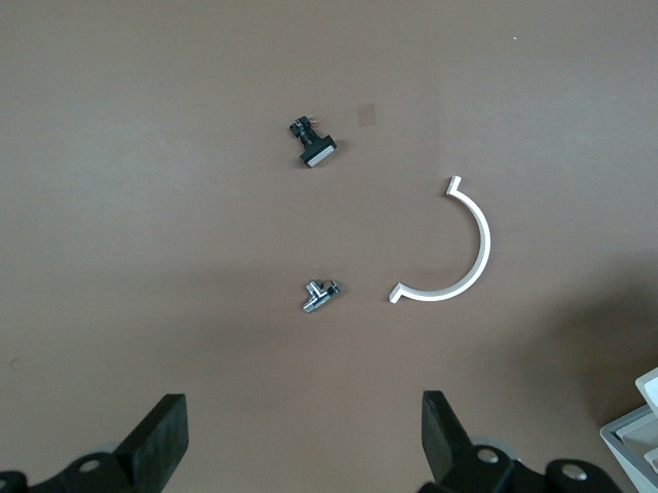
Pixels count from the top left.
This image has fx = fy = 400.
[INFO] deeper object, pixel (514, 477) vs pixel (177, 190): pixel (177, 190)
[INFO] pixel (586, 251) depth value: 0.542 metres
[INFO] pixel (427, 55) depth: 0.524 metres
[INFO] pixel (428, 441) observed depth: 0.142 metres
